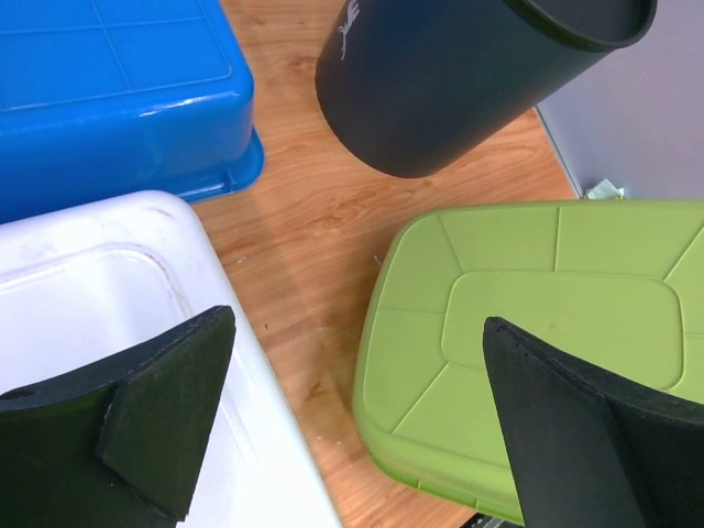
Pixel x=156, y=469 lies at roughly 9.5 cm from the camera.
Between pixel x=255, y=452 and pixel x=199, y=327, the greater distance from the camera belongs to pixel x=255, y=452.
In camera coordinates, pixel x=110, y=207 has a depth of 25.5 cm.
